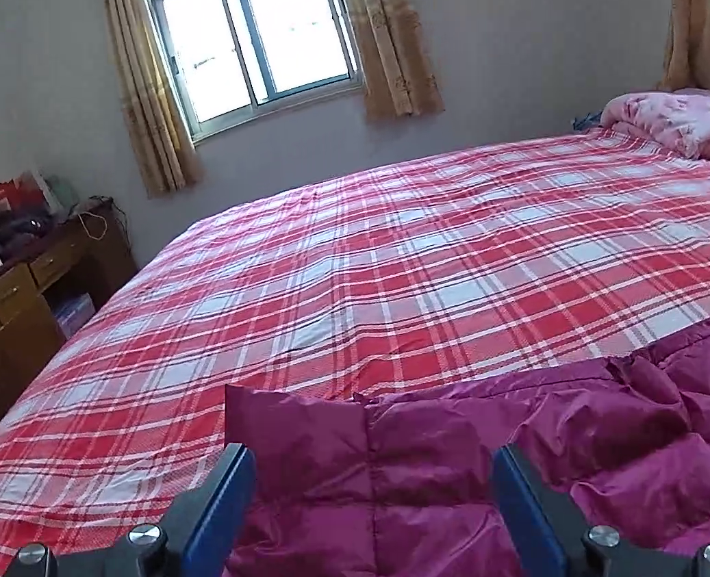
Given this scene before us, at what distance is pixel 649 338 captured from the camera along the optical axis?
279 millimetres

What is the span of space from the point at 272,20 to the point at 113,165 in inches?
45.99

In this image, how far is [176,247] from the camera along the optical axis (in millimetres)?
1103

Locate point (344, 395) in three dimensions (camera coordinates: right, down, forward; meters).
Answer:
(-0.008, 0.086, 0.333)

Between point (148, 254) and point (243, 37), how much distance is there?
132.8cm

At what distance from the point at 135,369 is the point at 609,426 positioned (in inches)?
20.17

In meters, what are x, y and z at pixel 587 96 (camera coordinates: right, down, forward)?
(1.196, -1.052, 1.824)

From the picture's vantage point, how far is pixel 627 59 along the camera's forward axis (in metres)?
1.69

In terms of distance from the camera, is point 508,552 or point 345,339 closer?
point 508,552

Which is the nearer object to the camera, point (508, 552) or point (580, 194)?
point (508, 552)

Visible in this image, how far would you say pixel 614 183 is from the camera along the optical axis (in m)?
0.65

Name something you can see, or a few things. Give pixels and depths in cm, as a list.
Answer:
- wooden desk [18, 306]: 132.6 cm
- bed [436, 252]: 55.0 cm
- magenta quilted jacket [652, 490]: 16.1 cm

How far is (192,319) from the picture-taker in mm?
570

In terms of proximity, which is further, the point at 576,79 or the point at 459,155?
the point at 576,79

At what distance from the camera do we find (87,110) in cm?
192.9

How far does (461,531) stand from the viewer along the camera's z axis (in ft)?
0.58

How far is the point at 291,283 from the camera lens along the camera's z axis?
0.59m

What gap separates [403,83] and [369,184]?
1.02m
